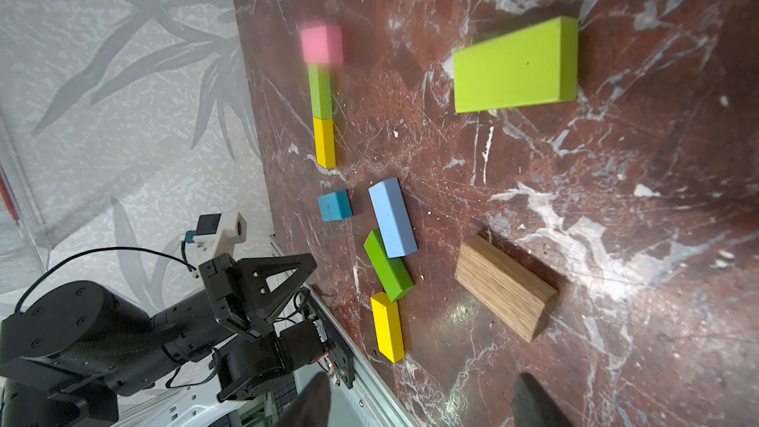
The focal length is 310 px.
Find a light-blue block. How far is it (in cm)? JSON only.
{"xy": [386, 196], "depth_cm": 25.2}
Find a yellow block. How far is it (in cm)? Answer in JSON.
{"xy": [386, 315], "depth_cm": 30.3}
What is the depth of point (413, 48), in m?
0.210
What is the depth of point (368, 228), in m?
0.322
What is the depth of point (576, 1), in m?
0.128
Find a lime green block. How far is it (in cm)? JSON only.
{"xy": [519, 69], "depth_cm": 13.7}
